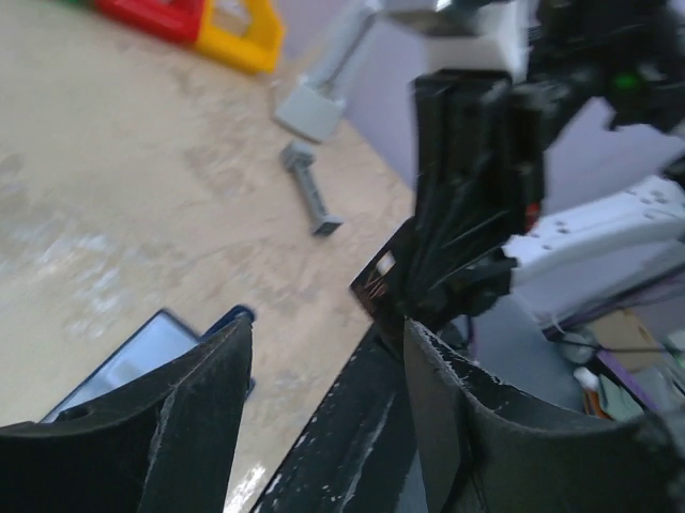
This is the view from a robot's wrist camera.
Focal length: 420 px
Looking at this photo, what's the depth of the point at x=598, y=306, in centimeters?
Roughly 74.4 centimetres.

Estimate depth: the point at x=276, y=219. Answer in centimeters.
Roughly 50.1 centimetres.

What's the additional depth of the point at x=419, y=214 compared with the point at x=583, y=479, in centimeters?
Roughly 20.0 centimetres.

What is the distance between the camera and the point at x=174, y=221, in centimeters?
Roughly 40.6 centimetres.

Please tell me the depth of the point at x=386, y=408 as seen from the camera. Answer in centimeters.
Roughly 43.9 centimetres.

